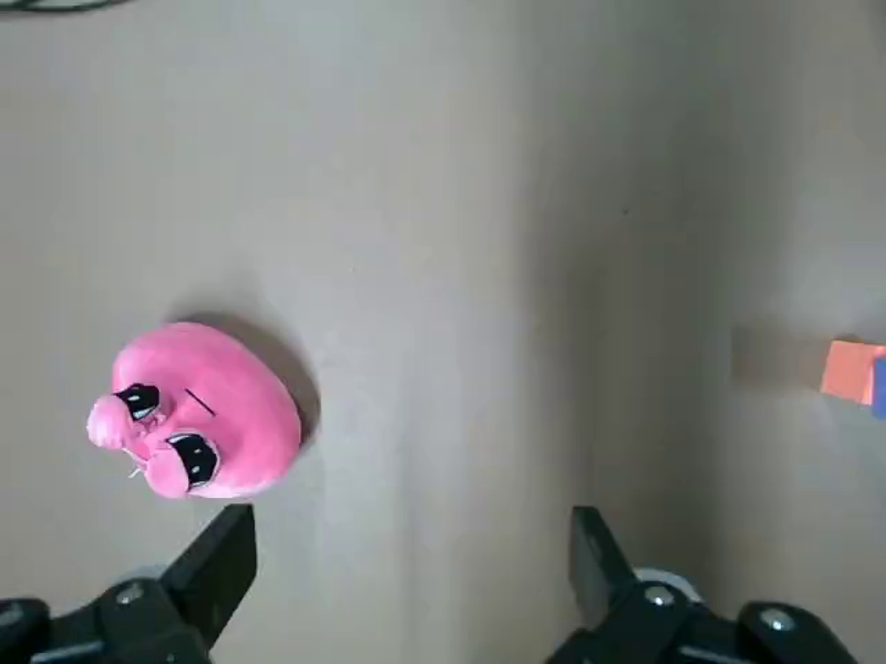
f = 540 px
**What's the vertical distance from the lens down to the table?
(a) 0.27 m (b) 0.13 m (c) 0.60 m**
(c) 0.60 m

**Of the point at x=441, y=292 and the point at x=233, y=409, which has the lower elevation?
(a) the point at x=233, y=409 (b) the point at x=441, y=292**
(b) the point at x=441, y=292

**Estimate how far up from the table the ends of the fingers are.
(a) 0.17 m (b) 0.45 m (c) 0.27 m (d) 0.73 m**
(b) 0.45 m

